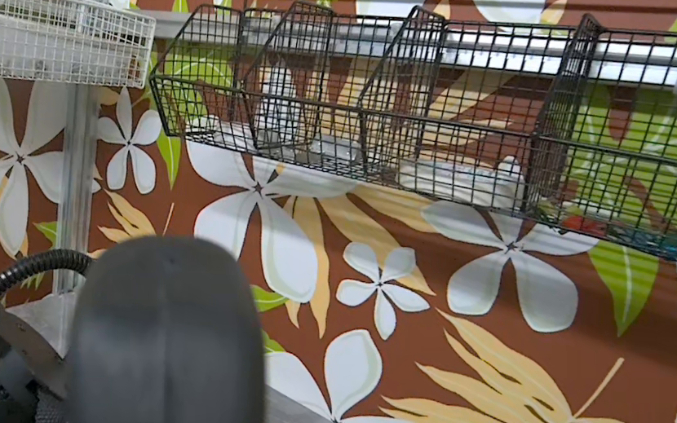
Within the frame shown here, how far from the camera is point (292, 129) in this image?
24.38 inches

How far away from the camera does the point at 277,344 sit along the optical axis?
2.280 feet

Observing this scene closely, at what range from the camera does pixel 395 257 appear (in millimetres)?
626

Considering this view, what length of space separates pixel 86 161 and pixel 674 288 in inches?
27.47

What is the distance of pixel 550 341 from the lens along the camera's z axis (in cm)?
57.7

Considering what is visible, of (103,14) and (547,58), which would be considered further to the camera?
(103,14)

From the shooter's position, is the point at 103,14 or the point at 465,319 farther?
the point at 103,14

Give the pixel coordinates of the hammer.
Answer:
(167, 394)

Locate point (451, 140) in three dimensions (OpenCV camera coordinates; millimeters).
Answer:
(96, -61, 587)

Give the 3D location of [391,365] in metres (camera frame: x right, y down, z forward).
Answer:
(0.050, 0.157, 0.638)

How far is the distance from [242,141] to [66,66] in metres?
0.243

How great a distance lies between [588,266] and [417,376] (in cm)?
18.4

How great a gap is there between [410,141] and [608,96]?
0.483 feet

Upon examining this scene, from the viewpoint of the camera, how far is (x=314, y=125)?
0.621m

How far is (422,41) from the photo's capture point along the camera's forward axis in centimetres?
55.1

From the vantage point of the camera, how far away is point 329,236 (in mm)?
656

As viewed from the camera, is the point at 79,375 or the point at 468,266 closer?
the point at 79,375

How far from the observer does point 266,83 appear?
0.657 m
